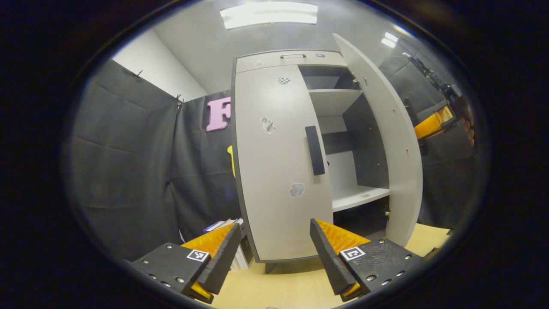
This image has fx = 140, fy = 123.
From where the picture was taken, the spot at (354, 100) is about 53 cm away.
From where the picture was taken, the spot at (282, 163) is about 41 cm away.
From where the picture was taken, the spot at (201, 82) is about 198 cm away.
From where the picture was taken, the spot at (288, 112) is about 44 cm away.
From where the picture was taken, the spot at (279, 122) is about 44 cm away.
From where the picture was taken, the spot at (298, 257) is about 36 cm away.
